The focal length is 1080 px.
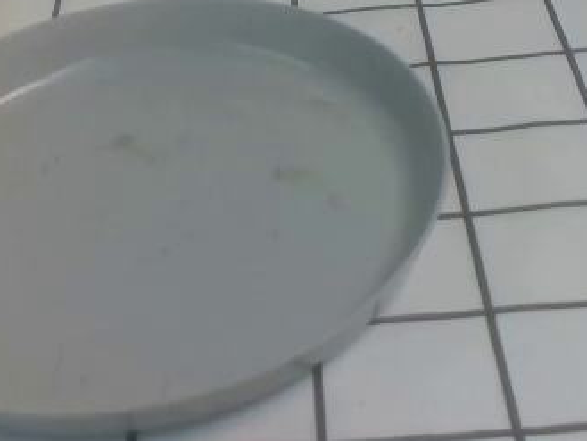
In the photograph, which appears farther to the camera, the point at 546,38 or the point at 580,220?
the point at 546,38

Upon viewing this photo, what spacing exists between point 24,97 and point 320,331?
153mm

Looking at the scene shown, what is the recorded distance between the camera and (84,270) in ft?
1.051

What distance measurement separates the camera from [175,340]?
0.974 ft

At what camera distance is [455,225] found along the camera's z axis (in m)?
0.320

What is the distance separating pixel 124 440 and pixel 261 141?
117mm

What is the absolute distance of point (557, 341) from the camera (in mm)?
283

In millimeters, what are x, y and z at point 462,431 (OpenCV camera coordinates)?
(42, 52, 266)

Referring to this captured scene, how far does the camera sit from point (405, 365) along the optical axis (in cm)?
28.3

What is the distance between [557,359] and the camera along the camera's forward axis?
279 mm

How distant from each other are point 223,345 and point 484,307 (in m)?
0.072

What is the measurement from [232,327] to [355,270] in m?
0.039

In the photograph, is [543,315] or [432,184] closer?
[543,315]

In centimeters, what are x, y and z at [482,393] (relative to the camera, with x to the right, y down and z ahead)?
(4.8, 4.4, 27.4)

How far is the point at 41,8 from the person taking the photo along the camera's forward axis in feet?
1.440

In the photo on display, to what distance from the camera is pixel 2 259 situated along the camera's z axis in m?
0.327

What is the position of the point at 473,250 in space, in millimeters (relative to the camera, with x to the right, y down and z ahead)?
(52, 9, 311)

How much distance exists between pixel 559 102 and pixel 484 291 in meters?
0.090

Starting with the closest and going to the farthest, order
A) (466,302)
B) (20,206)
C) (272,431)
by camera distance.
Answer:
(272,431), (466,302), (20,206)

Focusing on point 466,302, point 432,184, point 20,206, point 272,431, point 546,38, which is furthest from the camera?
point 546,38

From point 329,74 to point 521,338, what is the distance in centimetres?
12.9

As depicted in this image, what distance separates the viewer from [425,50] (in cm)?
38.8

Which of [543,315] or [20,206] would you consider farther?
[20,206]
